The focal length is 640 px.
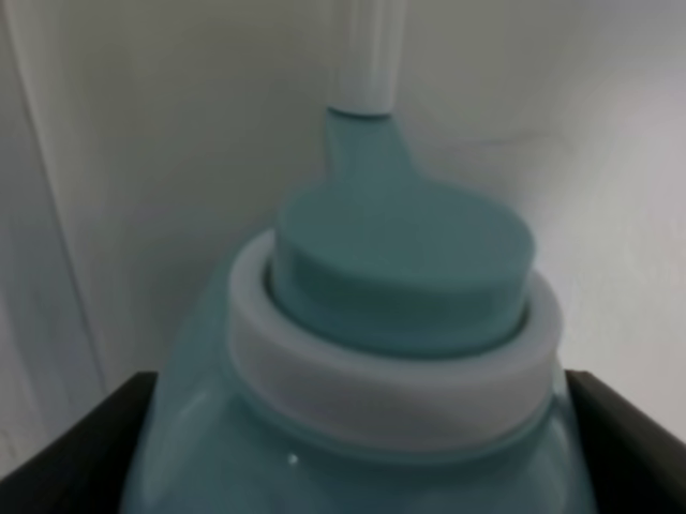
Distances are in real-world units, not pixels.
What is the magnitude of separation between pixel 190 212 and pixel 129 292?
2.9 centimetres

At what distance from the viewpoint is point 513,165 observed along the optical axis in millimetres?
144

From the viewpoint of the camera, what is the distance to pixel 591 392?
115mm

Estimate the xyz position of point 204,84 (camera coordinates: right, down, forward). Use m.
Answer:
(-0.030, -0.039, 0.144)

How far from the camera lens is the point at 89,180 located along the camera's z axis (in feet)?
0.515

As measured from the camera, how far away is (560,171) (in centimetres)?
14.3

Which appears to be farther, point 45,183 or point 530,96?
point 45,183

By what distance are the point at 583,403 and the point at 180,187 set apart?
101 mm

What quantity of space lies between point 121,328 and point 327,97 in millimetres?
83

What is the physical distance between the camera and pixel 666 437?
3.67 inches

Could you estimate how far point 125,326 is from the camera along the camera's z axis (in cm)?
17.4

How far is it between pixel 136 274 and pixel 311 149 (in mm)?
57

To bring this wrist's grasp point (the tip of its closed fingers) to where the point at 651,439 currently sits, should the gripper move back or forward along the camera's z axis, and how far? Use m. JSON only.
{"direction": "back", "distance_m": 0.024}

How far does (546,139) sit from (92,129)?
0.335ft

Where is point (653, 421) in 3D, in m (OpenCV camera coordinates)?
(0.046, 0.024, 0.097)

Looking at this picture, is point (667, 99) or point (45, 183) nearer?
point (667, 99)

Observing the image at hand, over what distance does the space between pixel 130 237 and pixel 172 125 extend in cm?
3.3

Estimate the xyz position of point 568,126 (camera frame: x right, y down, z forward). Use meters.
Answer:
(0.048, -0.029, 0.138)

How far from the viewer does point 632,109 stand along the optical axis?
0.135m

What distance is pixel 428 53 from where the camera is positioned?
0.448 ft

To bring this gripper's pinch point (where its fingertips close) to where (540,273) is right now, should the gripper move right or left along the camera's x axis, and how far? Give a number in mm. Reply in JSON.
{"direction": "right", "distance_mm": 43}

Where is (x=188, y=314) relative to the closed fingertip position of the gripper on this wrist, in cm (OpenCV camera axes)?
(-4.5, -1.7, 5.1)

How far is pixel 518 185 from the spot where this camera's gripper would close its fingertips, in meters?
0.065

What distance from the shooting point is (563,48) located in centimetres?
13.2
